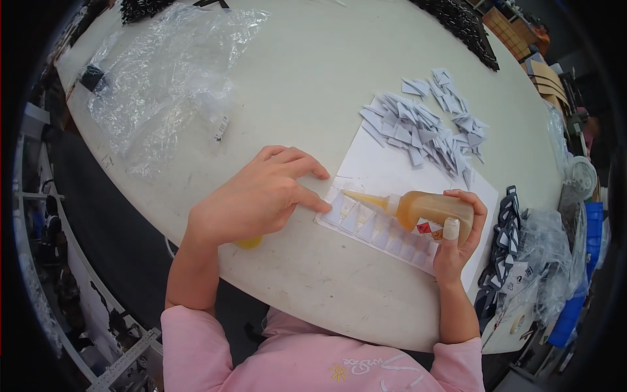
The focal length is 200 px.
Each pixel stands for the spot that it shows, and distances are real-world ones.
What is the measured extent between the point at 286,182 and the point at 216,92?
0.602 feet

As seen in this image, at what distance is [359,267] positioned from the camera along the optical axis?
283mm

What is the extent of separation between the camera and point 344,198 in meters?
0.285

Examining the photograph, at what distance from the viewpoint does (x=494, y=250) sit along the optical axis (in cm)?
30.8

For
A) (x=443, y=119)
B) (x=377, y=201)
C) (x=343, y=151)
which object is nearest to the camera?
(x=377, y=201)

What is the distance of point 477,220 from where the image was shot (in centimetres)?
19.8

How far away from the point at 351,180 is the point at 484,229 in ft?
1.110

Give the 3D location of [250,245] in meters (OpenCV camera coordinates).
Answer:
(-0.097, 0.067, 0.261)

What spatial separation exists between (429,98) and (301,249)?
0.371 m

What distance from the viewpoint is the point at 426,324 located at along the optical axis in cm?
29.3

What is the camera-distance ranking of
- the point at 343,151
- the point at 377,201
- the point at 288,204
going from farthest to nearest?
the point at 343,151 > the point at 377,201 > the point at 288,204

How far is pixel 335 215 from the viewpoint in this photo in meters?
0.281

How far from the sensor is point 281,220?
209mm

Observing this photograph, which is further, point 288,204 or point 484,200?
point 484,200

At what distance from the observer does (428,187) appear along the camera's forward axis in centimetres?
31.1

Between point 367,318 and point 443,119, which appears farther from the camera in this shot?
point 443,119

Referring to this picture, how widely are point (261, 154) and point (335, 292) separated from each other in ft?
0.722

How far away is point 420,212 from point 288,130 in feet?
0.699

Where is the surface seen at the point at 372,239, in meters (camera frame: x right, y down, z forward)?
(0.077, 0.064, 0.286)

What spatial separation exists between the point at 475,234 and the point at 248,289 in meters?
0.325

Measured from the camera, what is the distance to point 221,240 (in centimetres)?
17.8

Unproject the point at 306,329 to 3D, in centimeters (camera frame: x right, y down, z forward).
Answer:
(-2.7, 25.7, 32.7)
